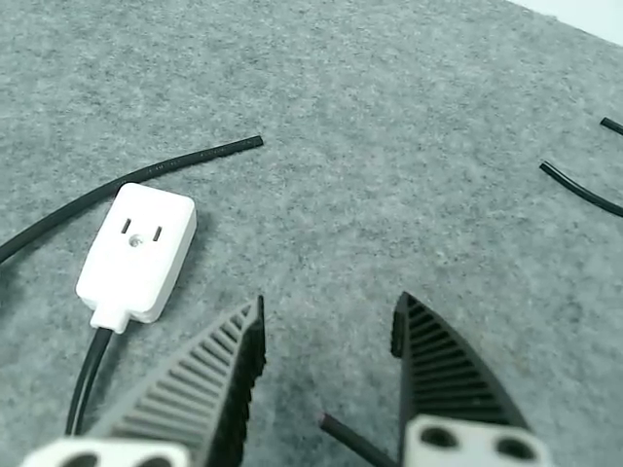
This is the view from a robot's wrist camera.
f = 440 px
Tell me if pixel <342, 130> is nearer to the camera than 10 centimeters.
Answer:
no
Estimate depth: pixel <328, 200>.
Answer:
20.8 centimeters
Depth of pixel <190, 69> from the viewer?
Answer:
23.7 centimeters
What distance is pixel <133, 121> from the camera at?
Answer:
21.3 centimeters
